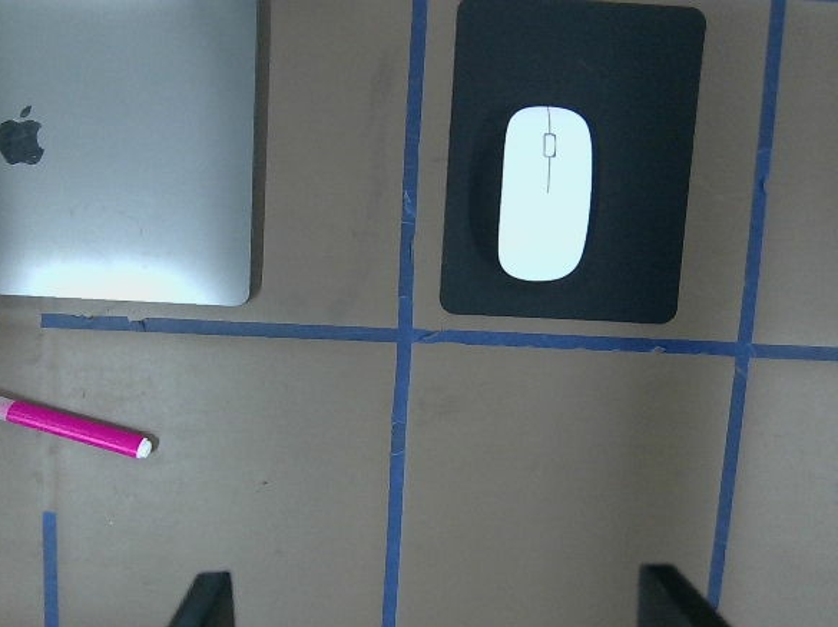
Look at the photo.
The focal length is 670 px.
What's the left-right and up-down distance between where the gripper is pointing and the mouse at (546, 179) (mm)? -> It needs 92 mm to the right and 133 mm up.
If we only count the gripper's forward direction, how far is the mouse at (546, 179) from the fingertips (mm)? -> It's 285 mm.
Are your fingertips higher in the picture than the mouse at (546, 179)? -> No.
